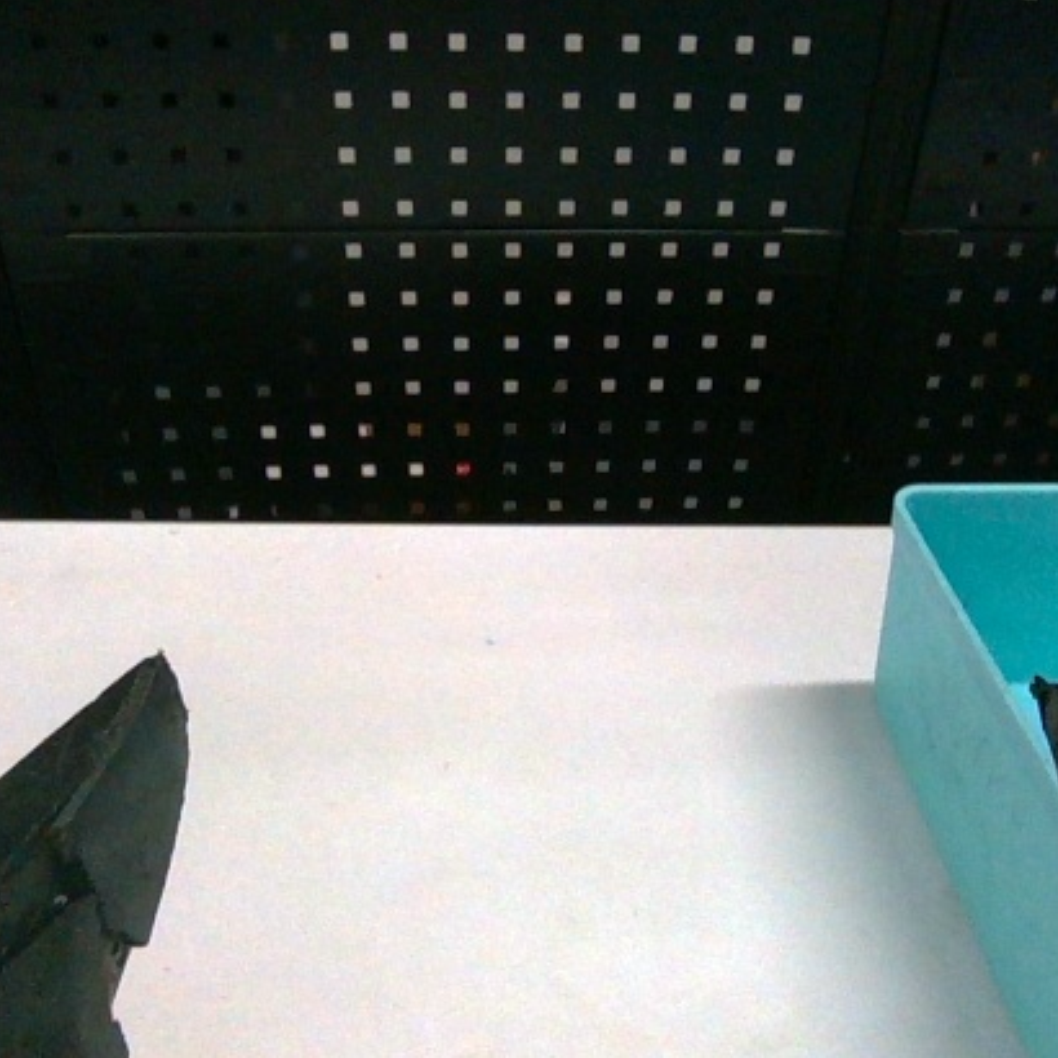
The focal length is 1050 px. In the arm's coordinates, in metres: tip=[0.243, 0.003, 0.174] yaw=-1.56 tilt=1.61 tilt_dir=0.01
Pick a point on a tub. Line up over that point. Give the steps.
Tub: pixel (971, 674)
Spot straight below the gripper: below the picture
Gap right in the picture ≈ 0.137 m
Gap up in the picture ≈ 0.192 m
Picture right, in the arm's axes = (cos(yaw), sin(yaw)) = (cos(-1.56), sin(-1.56)) = (0.011, -1.000)
Picture up, in the arm's axes = (-sin(yaw), cos(yaw)) = (1.000, 0.011)
Move = gap right · picture right + gap up · picture up = 0.137 · (0.011, -1.000) + 0.192 · (1.000, 0.011) = (0.194, -0.135) m
New position = tip + move = (0.243, 0.003) + (0.194, -0.135) = (0.437, -0.132) m
Distance to move = √(0.194² + (-0.135)²) = 0.236 m
Already lined up (within 0.02 m)? 0.236 ≥ 0.02, so no
